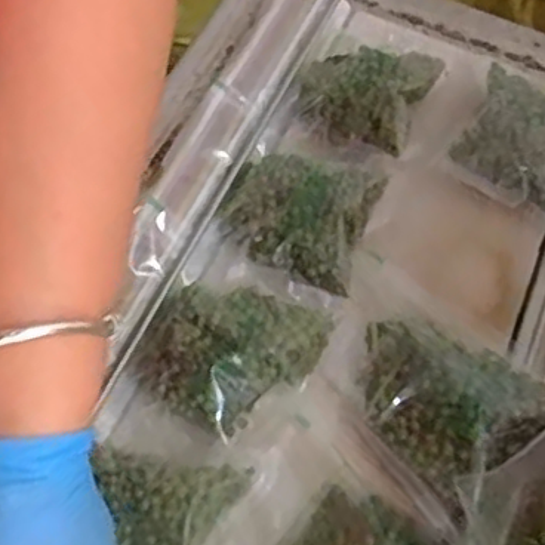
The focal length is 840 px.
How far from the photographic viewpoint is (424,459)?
40.1cm

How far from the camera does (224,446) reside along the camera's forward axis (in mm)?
404

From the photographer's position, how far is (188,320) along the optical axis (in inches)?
16.68

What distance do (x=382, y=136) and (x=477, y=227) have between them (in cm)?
7.4

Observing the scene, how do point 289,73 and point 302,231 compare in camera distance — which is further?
point 289,73

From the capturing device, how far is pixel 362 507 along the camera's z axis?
0.394 meters

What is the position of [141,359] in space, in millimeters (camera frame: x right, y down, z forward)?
(-65, 42, 419)

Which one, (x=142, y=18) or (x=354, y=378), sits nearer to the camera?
(x=142, y=18)

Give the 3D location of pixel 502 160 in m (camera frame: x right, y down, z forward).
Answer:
(0.133, -0.065, 0.486)

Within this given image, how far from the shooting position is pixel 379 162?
1.586 ft

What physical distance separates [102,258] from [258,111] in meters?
0.228

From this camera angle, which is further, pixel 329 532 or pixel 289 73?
pixel 289 73

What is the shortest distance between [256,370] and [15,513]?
161mm

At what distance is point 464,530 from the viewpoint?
1.264 feet

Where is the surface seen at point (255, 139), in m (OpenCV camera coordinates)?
(-0.010, -0.078, 0.486)

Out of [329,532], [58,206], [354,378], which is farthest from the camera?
[354,378]

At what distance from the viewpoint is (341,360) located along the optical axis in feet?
1.438

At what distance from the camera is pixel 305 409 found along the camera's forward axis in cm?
43.0

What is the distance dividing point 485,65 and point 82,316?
346 millimetres

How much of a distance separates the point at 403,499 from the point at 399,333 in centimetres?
7.8

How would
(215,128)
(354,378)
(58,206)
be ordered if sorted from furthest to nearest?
1. (215,128)
2. (354,378)
3. (58,206)

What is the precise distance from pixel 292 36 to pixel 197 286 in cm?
19.0

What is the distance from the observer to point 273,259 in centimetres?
45.3
